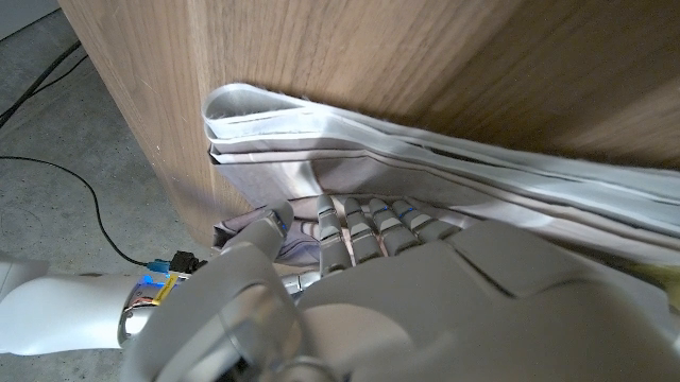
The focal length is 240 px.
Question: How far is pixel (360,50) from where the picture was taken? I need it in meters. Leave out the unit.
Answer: 0.110

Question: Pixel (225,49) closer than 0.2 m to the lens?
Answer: yep

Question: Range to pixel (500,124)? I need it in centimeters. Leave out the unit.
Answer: 10.9

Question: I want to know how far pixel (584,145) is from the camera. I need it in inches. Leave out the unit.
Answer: 4.0

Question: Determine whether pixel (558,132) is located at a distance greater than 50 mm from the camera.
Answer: yep

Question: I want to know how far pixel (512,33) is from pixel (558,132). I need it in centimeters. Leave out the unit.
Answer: 4.7

